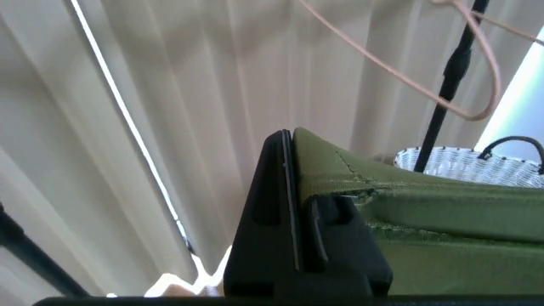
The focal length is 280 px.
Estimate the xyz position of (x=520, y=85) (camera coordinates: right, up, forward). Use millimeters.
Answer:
(1010, 262, 1099)

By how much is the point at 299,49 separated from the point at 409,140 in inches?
24.64

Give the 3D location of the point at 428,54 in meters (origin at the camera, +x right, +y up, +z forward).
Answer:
(0.484, 0.291, 0.831)

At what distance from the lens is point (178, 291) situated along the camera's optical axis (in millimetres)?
999

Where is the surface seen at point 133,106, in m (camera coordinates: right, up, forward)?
(-0.281, 0.092, 0.574)

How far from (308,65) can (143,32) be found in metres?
0.381

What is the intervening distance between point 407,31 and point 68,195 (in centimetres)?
95.1

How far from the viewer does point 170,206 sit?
778 millimetres

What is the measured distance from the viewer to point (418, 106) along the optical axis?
3.107ft

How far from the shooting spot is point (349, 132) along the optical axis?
880mm

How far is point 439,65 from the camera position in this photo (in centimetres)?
87.9

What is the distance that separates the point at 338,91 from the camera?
0.778m

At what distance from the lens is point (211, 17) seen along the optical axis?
1.773 ft

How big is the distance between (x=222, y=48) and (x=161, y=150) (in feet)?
0.921

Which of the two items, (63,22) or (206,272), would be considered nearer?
(63,22)

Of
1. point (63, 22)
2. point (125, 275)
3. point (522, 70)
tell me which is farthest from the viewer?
point (522, 70)

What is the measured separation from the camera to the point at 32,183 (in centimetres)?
58.9

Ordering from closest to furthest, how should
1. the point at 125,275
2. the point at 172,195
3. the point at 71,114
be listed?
1. the point at 71,114
2. the point at 172,195
3. the point at 125,275

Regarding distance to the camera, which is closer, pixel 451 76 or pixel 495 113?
pixel 451 76

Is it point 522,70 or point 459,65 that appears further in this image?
point 522,70

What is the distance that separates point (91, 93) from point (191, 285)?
76.1cm

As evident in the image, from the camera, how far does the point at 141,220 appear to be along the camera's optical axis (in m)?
0.802

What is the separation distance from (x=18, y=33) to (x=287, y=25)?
49.5 cm
